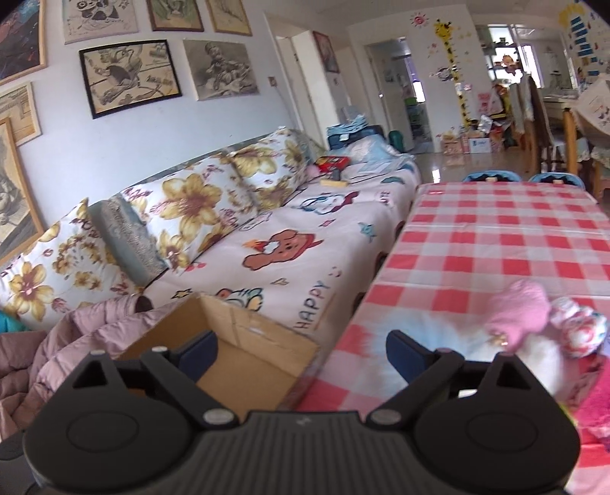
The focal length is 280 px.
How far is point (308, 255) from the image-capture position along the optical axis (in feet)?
2.771

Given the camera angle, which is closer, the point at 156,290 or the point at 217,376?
the point at 217,376

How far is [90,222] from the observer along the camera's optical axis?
73.5 cm

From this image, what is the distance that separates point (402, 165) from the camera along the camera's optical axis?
1531mm

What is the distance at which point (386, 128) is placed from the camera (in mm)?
3838

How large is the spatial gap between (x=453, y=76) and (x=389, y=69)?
4.304 ft

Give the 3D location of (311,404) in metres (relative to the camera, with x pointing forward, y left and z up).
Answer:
(0.295, -0.008, -0.154)

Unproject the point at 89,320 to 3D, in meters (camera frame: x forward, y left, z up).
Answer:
(0.512, 0.492, -0.121)

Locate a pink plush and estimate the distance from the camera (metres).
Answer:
(518,310), 0.235 metres

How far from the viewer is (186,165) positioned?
47.34 inches

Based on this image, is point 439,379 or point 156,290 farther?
point 156,290

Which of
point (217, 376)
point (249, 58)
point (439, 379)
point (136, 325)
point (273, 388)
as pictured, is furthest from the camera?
point (249, 58)

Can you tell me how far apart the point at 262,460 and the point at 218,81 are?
184.9 centimetres

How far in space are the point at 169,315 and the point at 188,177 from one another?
81.3 cm

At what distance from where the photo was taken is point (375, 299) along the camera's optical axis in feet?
1.436

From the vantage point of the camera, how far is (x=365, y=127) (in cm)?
177.7

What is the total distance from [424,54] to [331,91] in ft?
5.825

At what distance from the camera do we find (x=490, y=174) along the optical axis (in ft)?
2.655
